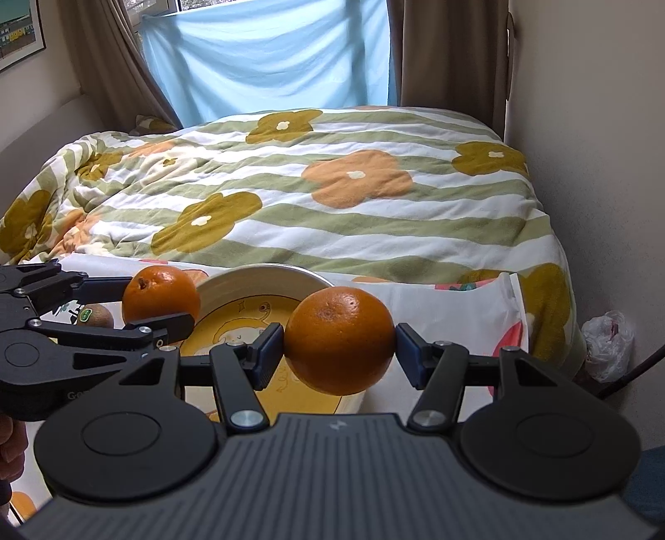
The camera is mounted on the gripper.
* **camera proximity the point at (213, 141) vs the point at (279, 183):** the point at (279, 183)
* **camera proximity the point at (229, 136) vs the point at (286, 229):** the point at (286, 229)
* **camera proximity the point at (454, 104) vs the point at (447, 388):** the point at (447, 388)
